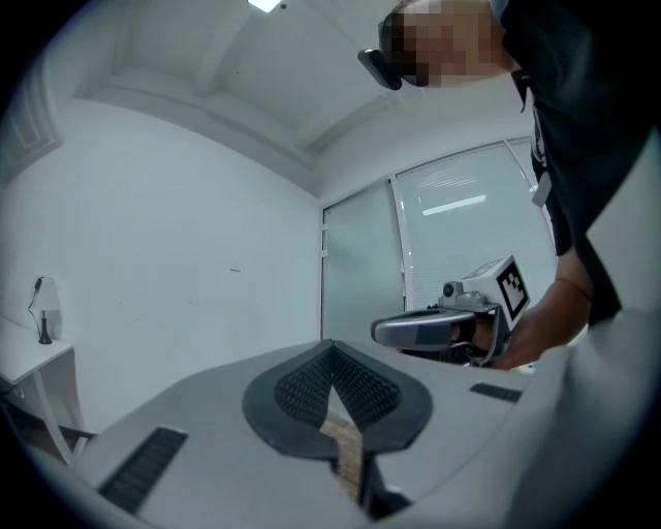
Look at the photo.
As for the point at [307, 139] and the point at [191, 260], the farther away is the point at [307, 139].
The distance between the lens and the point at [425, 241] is 116.1 cm.
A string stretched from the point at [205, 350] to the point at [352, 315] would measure 128.6 cm.
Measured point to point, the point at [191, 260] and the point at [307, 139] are 222.5 cm apart.
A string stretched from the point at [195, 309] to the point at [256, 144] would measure 202.4 cm.
